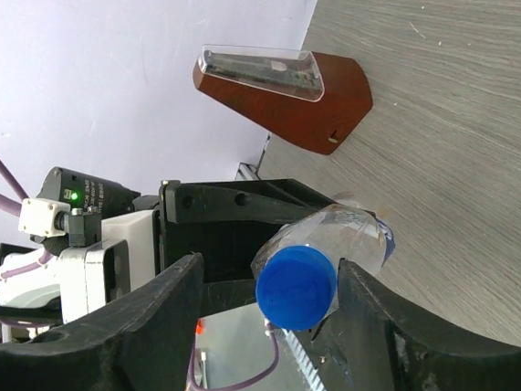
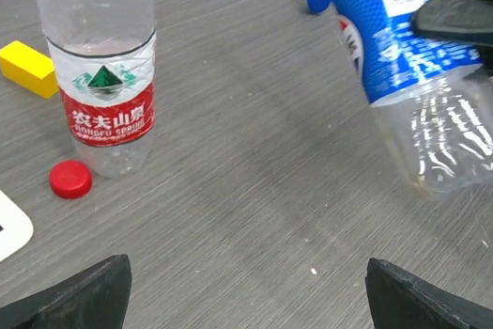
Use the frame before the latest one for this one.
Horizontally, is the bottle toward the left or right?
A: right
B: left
A
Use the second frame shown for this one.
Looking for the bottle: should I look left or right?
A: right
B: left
B
